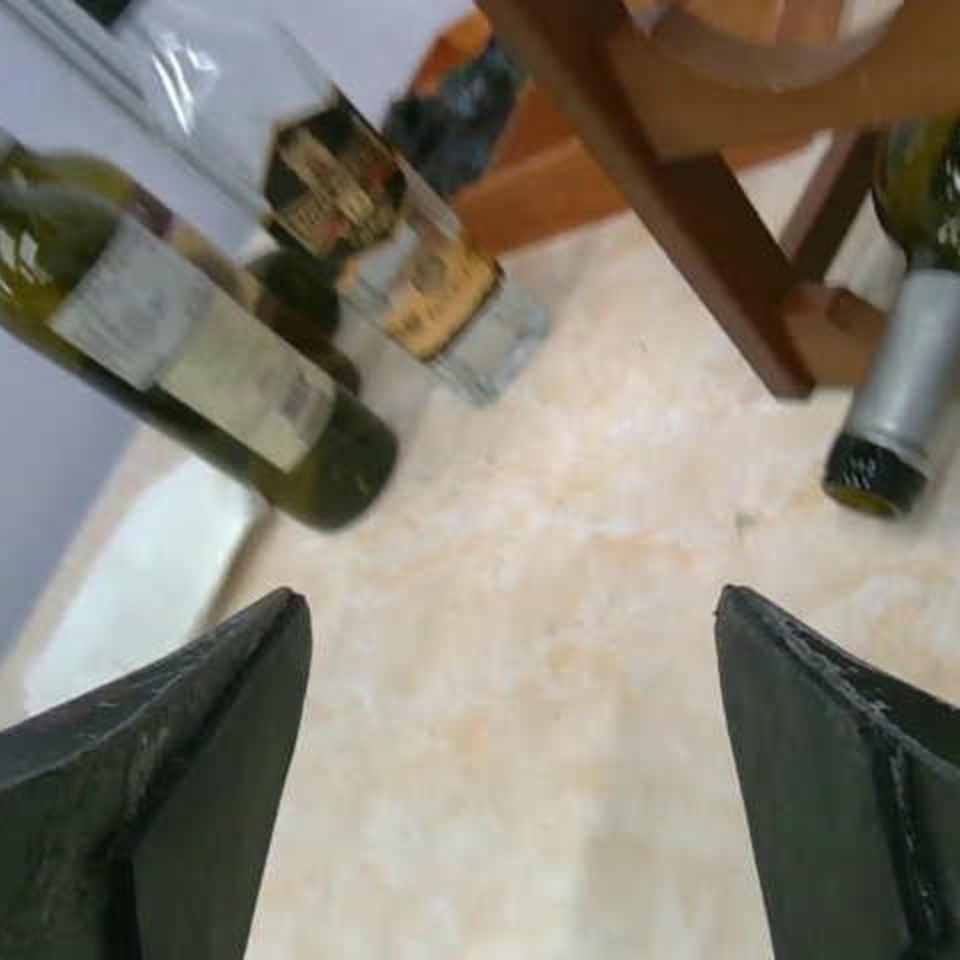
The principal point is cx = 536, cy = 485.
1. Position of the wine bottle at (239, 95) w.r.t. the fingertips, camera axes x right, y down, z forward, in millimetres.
(-113, -173, 187)
